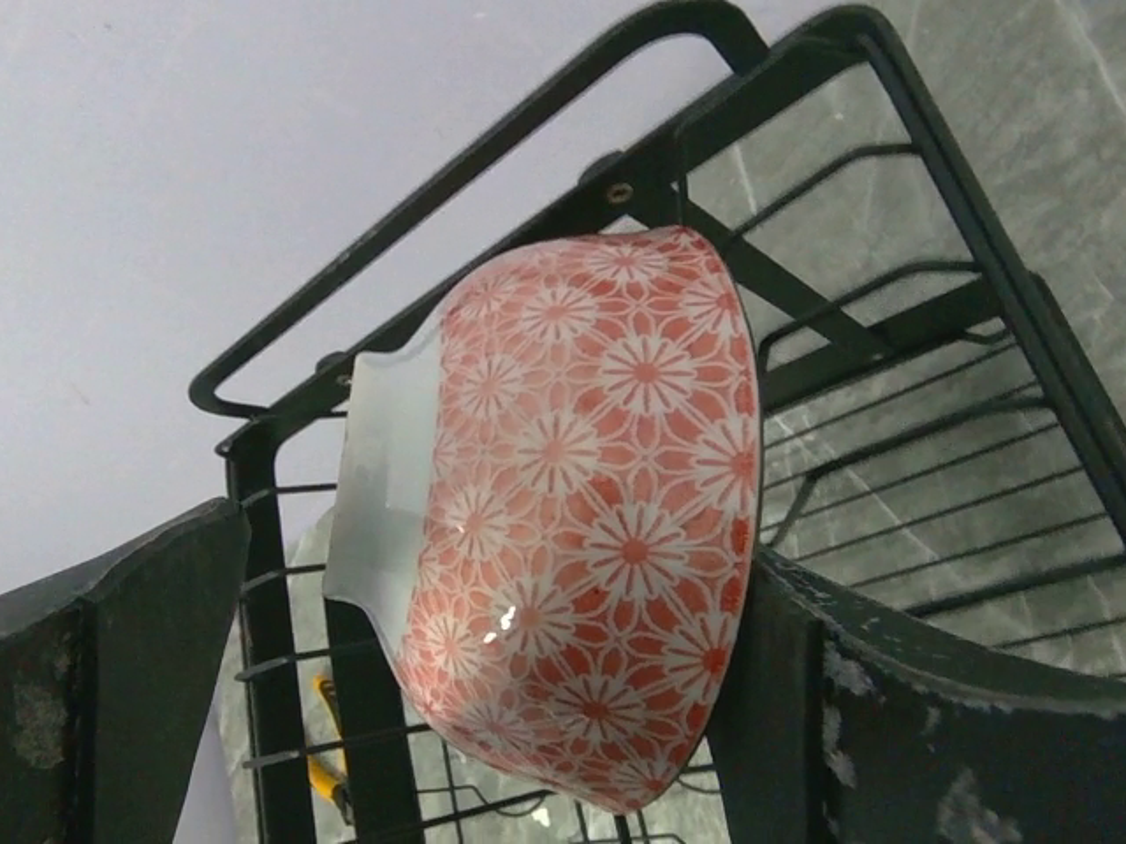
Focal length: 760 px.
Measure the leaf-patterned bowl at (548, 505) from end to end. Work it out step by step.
True size ≈ 8.9 cm
Endpoints: (509, 772), (584, 237)
Size in the image = √((584 - 509)² + (772 - 237)²) = 540 px
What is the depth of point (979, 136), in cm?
33.4
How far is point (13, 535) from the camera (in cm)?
51.8
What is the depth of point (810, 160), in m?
0.386
